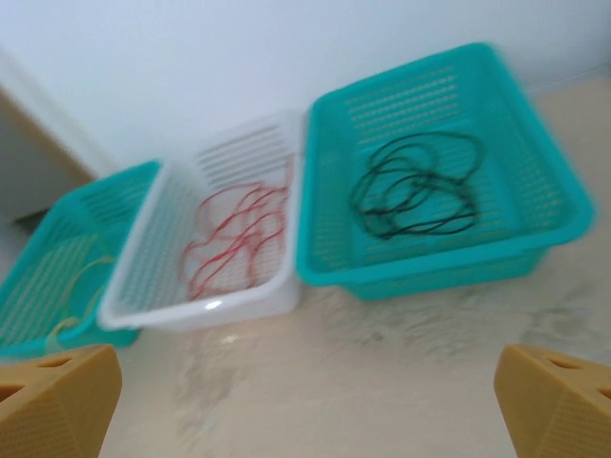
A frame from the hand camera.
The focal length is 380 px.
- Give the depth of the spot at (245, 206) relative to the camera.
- 644 mm
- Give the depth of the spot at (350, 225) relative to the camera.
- 513 mm
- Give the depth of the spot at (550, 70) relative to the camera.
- 596 mm
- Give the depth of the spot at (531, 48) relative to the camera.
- 576 mm
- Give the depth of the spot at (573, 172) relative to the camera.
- 319 mm
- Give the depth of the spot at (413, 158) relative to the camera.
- 557 mm
